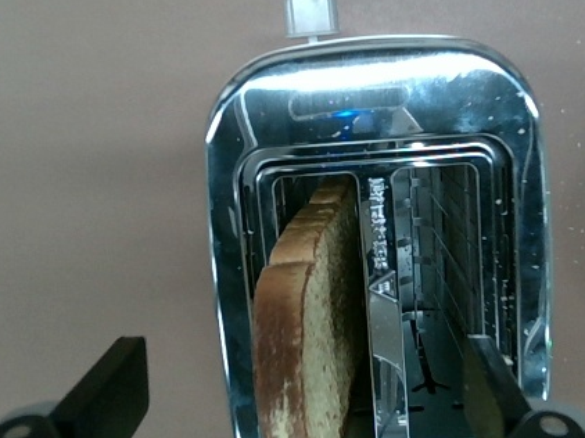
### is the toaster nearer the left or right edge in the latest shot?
right

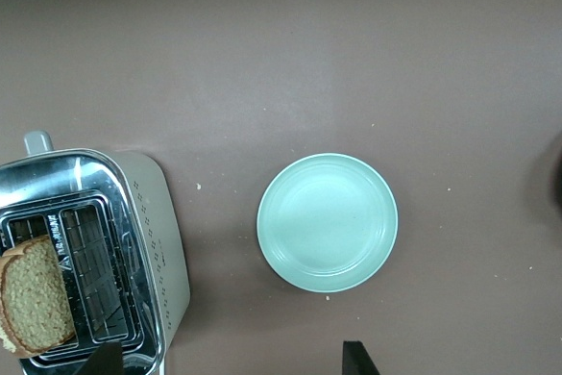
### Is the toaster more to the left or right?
left

